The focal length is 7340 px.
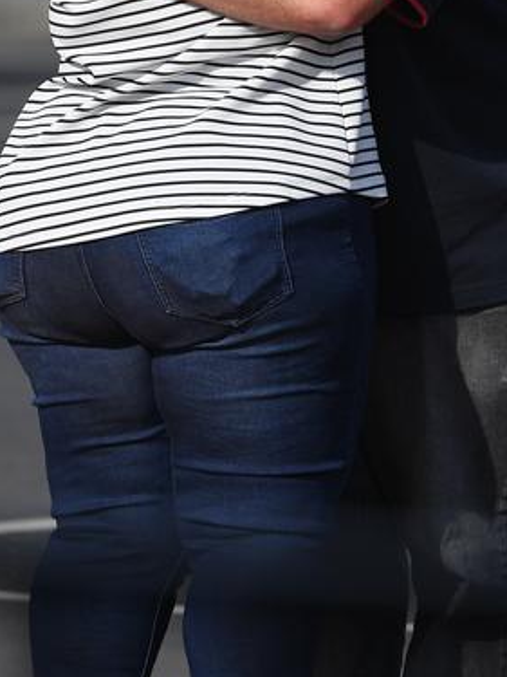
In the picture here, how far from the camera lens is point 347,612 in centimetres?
607

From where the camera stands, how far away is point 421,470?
351 inches

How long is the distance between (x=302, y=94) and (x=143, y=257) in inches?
11.1

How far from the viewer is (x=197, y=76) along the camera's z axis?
835 cm

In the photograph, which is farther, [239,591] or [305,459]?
[305,459]

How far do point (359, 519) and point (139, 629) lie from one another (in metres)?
0.42

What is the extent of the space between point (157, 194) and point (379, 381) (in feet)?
2.38

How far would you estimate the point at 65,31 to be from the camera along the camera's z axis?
854 centimetres

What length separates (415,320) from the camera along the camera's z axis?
28.9ft

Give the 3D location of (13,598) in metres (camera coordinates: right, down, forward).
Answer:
(-0.20, 0.21, 5.97)

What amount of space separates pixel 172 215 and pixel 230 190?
7cm

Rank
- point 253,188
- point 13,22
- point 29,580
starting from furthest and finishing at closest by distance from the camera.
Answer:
point 13,22
point 253,188
point 29,580

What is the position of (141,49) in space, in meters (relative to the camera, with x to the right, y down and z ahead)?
(-0.13, -0.33, 8.38)

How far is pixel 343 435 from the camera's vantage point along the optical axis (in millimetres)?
8479

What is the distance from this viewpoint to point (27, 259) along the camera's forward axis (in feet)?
27.7

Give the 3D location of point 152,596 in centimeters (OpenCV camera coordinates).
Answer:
(-12, 30, 843)

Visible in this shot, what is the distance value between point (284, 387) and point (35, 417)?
9396mm

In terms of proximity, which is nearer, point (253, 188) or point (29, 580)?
point (29, 580)

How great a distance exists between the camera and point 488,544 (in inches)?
352

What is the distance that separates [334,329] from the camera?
8.37 metres

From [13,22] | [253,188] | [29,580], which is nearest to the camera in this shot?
[29,580]

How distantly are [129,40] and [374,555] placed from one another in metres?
2.43

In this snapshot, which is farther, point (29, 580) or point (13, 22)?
point (13, 22)
